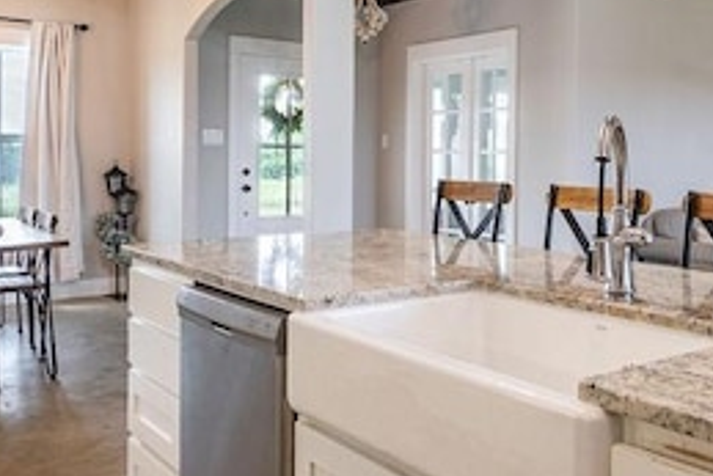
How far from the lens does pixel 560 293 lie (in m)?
1.85

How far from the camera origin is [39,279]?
5.53 metres

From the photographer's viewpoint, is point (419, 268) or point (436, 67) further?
point (436, 67)

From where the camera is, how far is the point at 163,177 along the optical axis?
22.4ft

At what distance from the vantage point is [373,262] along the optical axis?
7.92ft

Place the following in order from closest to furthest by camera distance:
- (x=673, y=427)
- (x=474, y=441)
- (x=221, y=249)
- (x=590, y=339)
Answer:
(x=673, y=427), (x=474, y=441), (x=590, y=339), (x=221, y=249)

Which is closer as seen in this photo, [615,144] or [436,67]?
[615,144]

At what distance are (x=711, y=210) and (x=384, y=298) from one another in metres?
1.05

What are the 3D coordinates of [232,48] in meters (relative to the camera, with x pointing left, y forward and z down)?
(1.02, 6.97, -1.64)

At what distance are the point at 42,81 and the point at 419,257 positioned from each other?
17.6ft

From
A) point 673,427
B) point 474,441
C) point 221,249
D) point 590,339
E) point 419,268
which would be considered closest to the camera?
point 673,427

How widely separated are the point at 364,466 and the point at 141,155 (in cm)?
604

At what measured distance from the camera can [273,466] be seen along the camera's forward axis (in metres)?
1.94

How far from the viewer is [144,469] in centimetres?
284

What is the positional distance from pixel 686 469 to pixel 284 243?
198 centimetres

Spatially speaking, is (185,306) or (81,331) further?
(81,331)

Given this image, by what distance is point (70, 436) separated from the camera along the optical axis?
3.95m

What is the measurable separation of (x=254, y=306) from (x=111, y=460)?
75.6 inches

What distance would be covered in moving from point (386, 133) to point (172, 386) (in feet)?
15.9

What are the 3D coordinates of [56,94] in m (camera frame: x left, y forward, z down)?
(2.40, 6.99, -1.21)

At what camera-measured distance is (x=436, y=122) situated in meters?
6.62

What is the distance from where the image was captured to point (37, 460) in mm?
3675

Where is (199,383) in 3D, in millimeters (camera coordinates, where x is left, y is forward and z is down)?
(398, 2276, 379)
